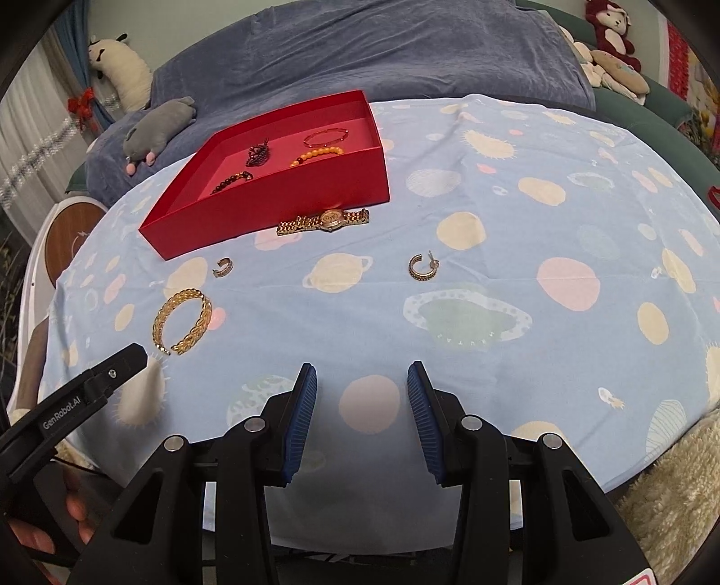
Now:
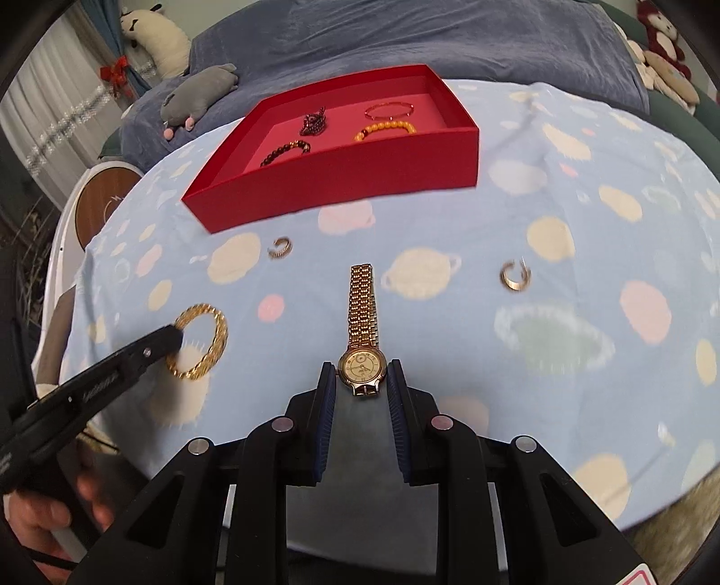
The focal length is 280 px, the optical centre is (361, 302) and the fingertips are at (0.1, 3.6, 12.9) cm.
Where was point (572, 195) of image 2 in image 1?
[487, 190]
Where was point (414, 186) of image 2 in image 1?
[336, 201]
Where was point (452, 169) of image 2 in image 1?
[366, 183]
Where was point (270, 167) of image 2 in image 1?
[216, 195]
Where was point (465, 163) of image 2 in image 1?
[377, 175]
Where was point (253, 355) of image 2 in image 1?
[202, 359]
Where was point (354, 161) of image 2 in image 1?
[286, 185]
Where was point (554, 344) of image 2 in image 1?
[463, 322]
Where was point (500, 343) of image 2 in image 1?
[408, 325]
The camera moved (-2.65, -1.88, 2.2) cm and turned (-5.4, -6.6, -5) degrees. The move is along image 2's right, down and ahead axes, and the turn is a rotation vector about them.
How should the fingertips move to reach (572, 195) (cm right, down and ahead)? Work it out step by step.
In image 1: (487, 190)
Lens distortion: too large to triangulate
Depth by eye ~ 15.6 cm
Right of the camera ~ 16.0 cm
Down from the camera ~ -8.1 cm
From the fingertips = (right, down, depth) - fingertips = (16.0, -8.1, 15.6) - (0.1, 3.6, 12.9) = (15.9, -11.7, 2.7) cm
If I closed now, would that point be between the fingertips? no
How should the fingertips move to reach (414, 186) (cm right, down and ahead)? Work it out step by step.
In image 1: (336, 201)
Lens distortion: too large to triangulate
Depth by eye ~ 18.6 cm
Right of the camera ~ 3.8 cm
Down from the camera ~ -8.4 cm
From the fingertips = (right, down, depth) - fingertips = (3.8, -8.4, 18.6) - (0.1, 3.6, 12.9) = (3.7, -12.0, 5.7) cm
If I closed now, would that point be between the fingertips? no
